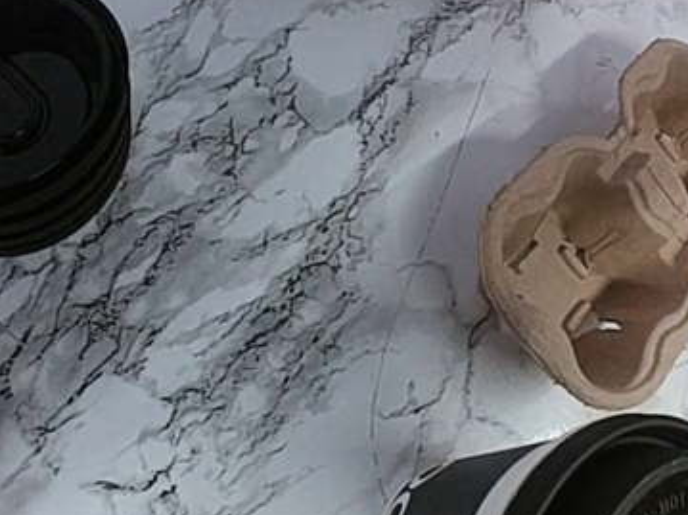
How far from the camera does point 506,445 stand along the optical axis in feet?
0.847

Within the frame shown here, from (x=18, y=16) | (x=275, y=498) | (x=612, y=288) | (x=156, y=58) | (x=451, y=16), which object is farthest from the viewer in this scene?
(x=451, y=16)

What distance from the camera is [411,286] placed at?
0.265 meters

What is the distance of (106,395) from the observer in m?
0.220

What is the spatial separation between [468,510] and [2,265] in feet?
0.597

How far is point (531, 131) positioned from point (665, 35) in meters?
0.153

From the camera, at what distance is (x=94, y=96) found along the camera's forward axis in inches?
7.88

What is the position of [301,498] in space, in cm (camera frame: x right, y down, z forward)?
(-1.7, 8.9, 23.0)

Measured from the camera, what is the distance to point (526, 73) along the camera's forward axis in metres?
0.316

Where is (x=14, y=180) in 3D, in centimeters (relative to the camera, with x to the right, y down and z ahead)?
(-9.6, -2.2, 17.1)

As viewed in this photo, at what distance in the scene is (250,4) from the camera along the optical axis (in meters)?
0.279

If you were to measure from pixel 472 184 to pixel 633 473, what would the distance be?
17.9 cm

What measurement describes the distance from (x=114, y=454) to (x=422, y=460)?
0.388ft

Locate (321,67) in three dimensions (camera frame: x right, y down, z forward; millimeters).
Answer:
(-11, -84, 281)

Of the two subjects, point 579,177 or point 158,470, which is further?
point 579,177

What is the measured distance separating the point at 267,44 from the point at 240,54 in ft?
0.044

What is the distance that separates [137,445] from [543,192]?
18.2 cm

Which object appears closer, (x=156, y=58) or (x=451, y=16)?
(x=156, y=58)

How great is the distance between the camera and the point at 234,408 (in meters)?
0.232

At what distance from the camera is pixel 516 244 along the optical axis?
261mm

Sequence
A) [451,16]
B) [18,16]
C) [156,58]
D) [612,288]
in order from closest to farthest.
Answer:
[18,16] < [156,58] < [612,288] < [451,16]

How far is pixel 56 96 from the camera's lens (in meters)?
0.203

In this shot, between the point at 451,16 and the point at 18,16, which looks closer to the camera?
the point at 18,16
